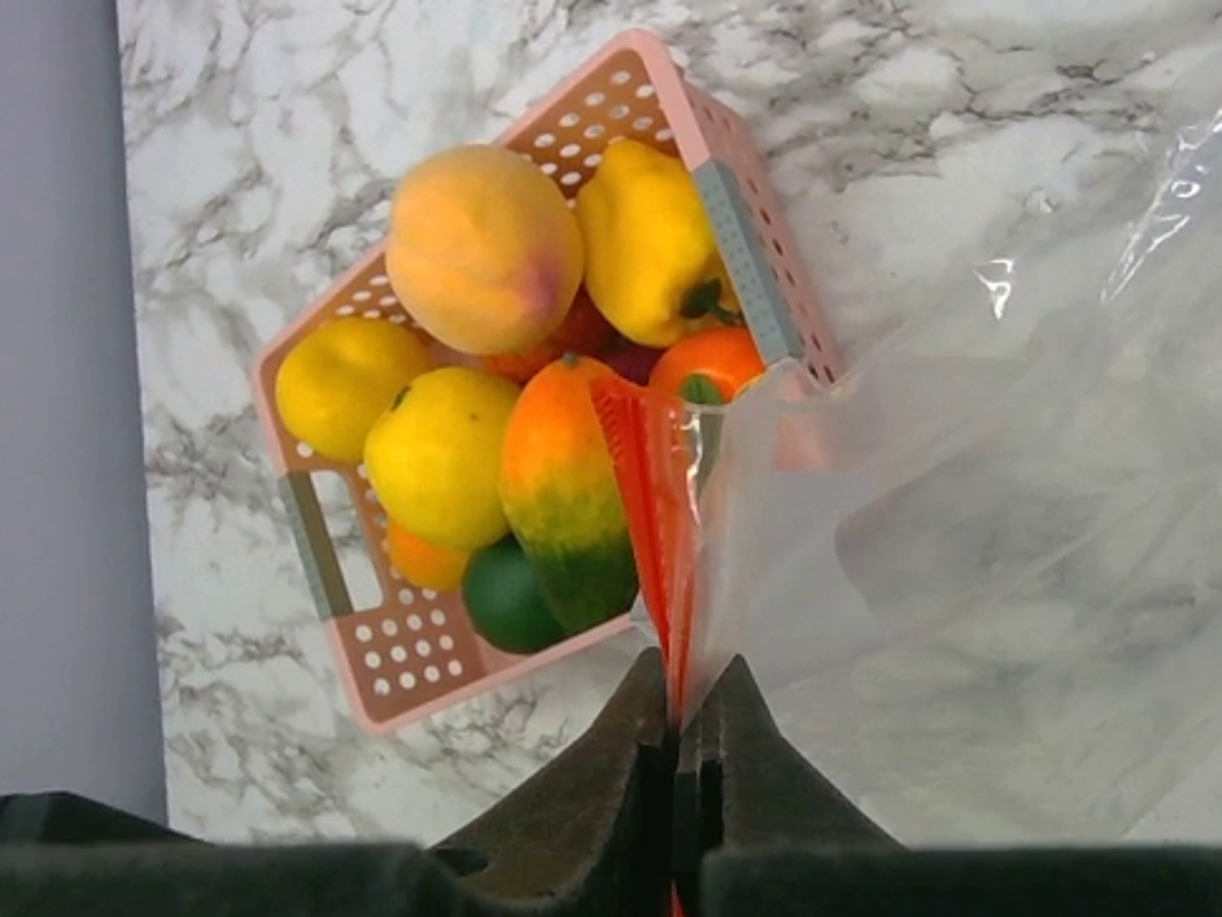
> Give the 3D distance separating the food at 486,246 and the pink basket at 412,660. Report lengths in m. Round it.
0.24
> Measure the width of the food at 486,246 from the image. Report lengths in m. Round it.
0.08
